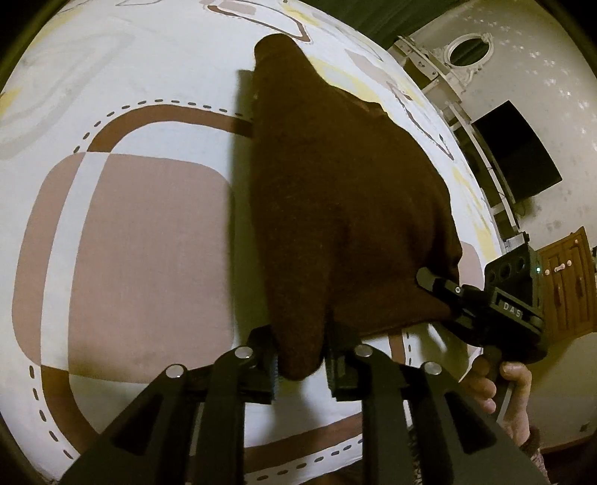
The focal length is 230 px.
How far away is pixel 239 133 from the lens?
0.142 m

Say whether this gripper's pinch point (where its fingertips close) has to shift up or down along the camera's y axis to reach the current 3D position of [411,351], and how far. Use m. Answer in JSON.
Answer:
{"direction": "down", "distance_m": 0.049}

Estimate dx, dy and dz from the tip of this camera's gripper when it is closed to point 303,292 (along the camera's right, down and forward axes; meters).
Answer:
(0.001, -0.019, -0.043)

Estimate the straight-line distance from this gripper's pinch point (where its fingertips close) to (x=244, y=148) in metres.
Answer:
0.111

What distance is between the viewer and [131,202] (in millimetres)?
92

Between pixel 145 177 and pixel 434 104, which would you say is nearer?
pixel 145 177

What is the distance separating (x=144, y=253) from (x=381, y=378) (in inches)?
4.39

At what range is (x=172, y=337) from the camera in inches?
3.35

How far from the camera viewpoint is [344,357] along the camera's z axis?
0.081 metres

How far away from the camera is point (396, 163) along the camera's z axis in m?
0.161

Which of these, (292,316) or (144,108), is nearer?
(292,316)

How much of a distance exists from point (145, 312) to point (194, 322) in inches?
0.94

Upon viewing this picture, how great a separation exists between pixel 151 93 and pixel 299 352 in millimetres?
198

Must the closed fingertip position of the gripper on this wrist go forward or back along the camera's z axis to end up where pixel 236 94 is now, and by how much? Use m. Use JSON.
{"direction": "forward", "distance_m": 0.025}

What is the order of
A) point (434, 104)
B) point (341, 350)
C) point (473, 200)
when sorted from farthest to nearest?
1. point (434, 104)
2. point (473, 200)
3. point (341, 350)

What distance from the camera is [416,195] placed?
15.7cm

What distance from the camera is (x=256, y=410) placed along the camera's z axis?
0.091 meters

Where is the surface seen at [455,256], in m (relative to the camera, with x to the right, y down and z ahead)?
(0.136, 0.005, 0.169)

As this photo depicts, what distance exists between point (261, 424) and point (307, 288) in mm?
76

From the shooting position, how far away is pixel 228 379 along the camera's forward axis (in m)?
0.064

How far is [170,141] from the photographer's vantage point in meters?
0.113

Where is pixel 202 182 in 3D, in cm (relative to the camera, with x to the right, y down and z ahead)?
(-5.6, -3.8, 11.7)

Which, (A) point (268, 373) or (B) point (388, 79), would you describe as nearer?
(A) point (268, 373)

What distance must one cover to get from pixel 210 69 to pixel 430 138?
1.603 ft

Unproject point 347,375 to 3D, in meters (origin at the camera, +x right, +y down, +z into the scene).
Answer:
(0.017, 0.045, 0.074)

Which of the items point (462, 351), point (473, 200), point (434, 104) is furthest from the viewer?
point (434, 104)

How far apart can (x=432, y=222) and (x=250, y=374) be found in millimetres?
168
